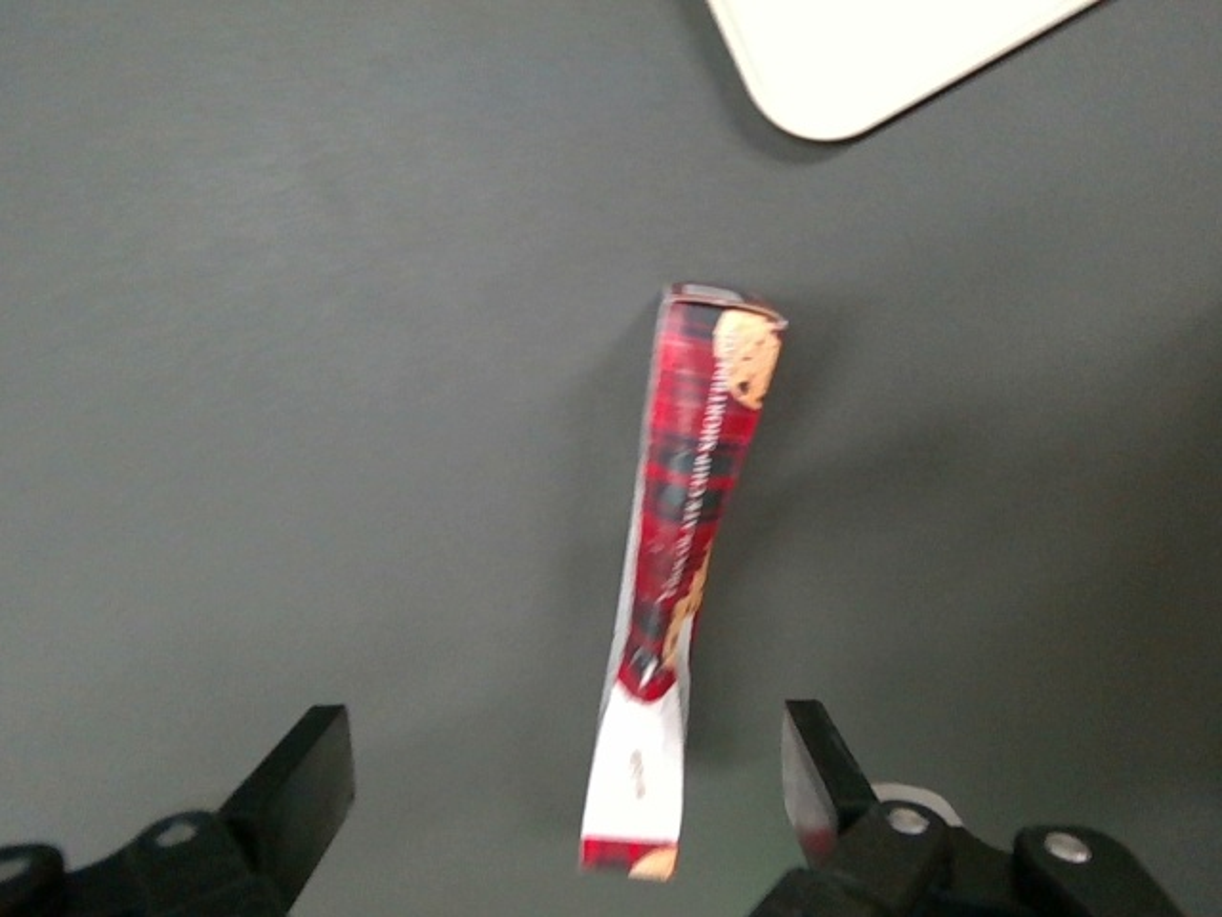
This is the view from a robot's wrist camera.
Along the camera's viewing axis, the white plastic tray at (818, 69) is 0.289 m out.
